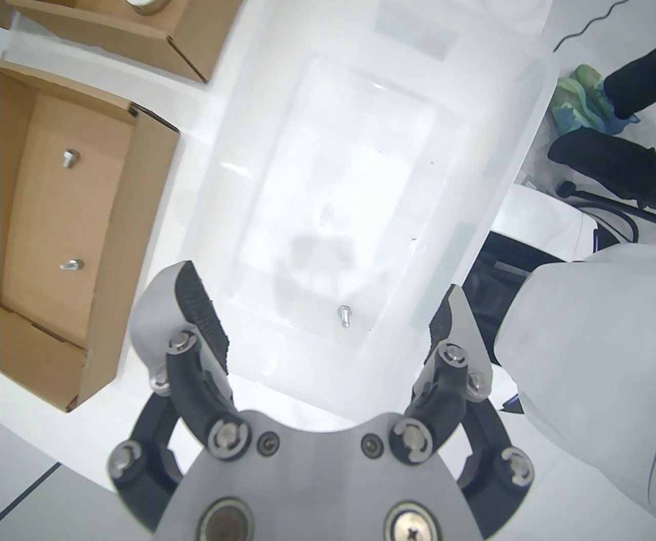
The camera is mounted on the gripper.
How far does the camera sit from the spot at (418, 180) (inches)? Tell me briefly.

From where the picture was taken, the spot at (418, 180) is about 9.9 in away.

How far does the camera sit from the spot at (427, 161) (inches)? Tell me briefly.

From where the picture was taken, the spot at (427, 161) is about 9.7 in away.

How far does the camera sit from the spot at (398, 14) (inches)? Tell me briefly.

From where the picture was taken, the spot at (398, 14) is about 8.8 in away.

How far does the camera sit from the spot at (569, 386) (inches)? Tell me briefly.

From where the picture was taken, the spot at (569, 386) is about 8.2 in away.

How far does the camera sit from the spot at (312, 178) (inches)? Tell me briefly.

From where the picture was taken, the spot at (312, 178) is about 10.1 in away.

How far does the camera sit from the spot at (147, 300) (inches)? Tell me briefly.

From where the picture was taken, the spot at (147, 300) is about 3.2 in away.

